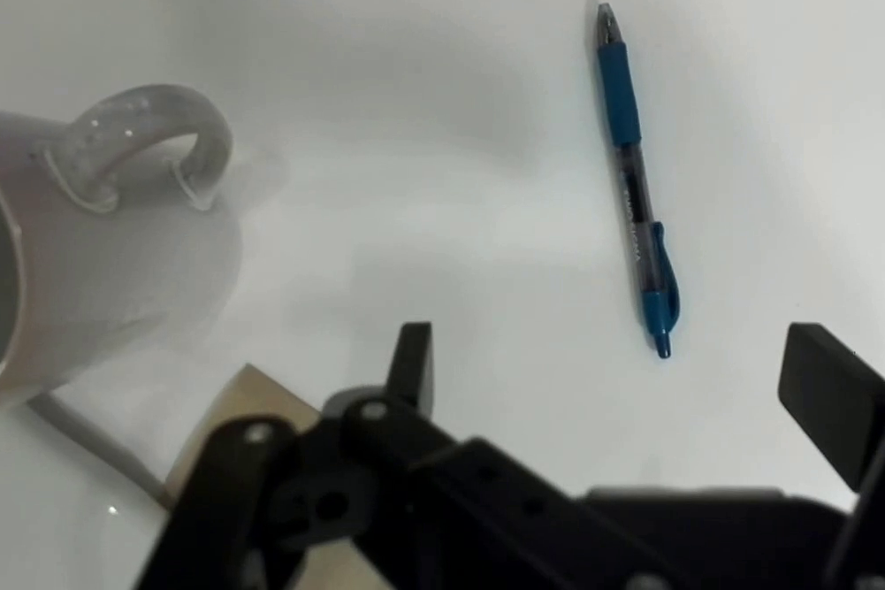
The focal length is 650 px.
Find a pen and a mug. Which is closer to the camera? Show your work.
Pen: pixel (649, 250), depth ≈ 27.0 cm
Mug: pixel (75, 233), depth ≈ 17.1 cm
Depths: 17.1 < 27.0
Closer: mug
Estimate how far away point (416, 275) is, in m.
0.280
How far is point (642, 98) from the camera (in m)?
0.268
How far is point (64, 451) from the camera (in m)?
0.282
